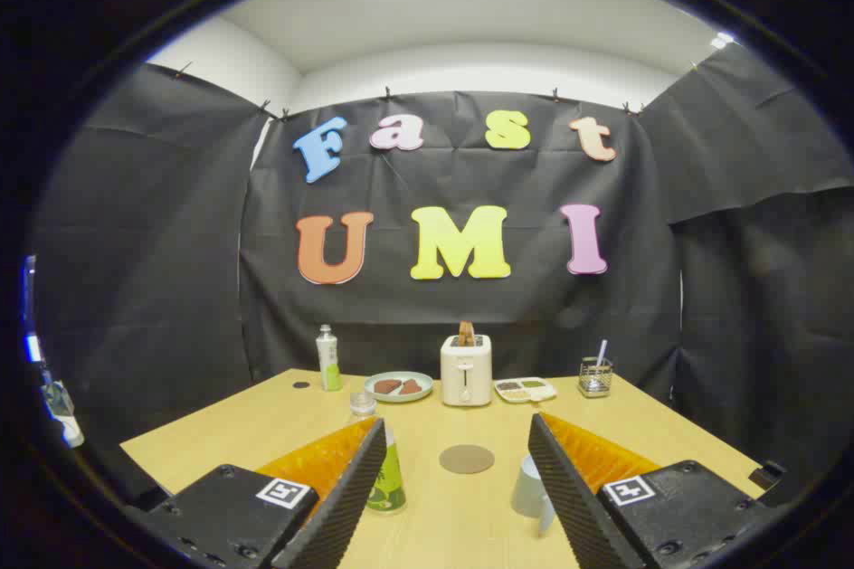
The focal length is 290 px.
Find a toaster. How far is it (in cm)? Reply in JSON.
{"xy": [466, 369], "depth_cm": 64.3}
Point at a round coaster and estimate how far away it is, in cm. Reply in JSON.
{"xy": [467, 459], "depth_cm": 41.1}
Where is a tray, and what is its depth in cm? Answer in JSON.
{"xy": [525, 390], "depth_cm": 72.5}
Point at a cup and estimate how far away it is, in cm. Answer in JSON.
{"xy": [531, 490], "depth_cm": 25.6}
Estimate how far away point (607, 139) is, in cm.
99.1
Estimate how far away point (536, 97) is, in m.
1.009
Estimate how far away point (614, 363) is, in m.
0.954
